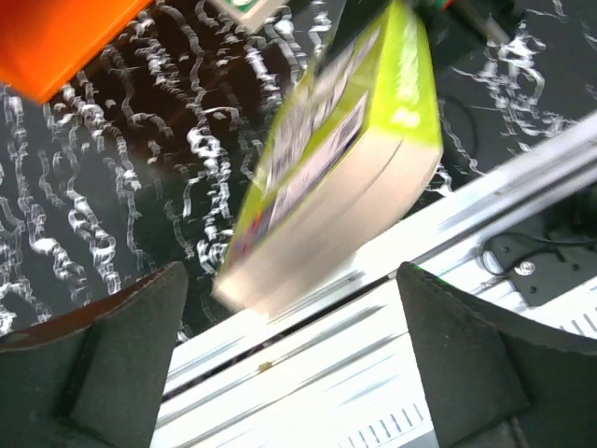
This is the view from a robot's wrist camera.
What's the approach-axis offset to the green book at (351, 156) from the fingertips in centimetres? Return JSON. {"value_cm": 0.9}
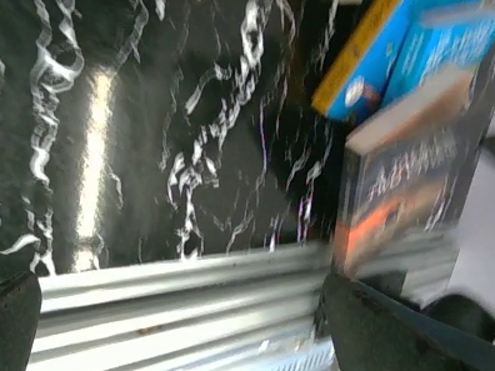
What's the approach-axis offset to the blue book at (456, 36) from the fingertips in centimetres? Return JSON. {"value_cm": 31.0}
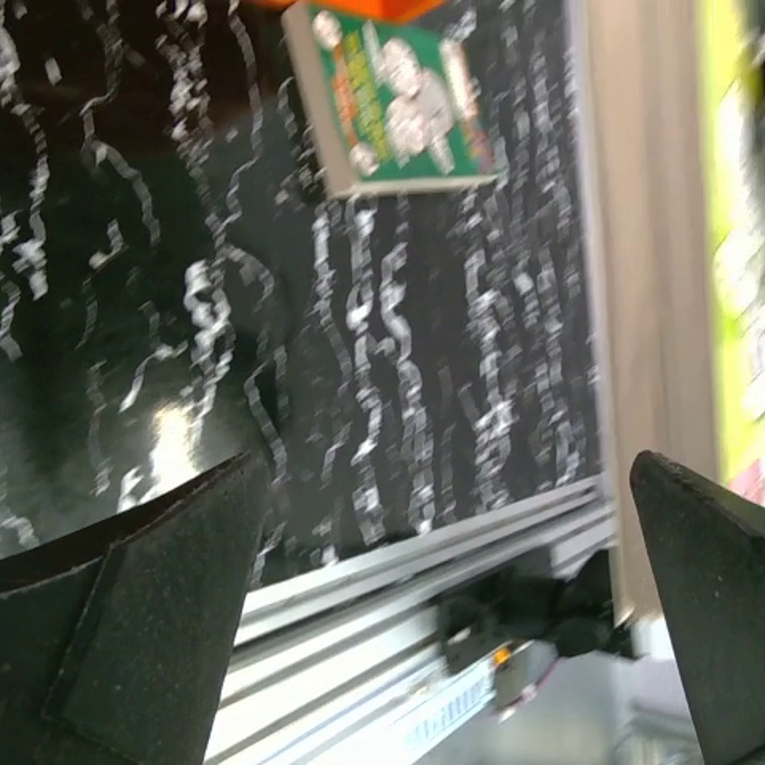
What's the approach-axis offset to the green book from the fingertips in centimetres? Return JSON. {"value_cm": 41.2}
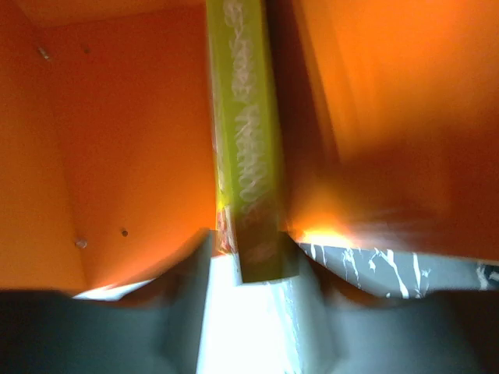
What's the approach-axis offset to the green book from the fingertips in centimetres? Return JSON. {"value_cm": 1.1}
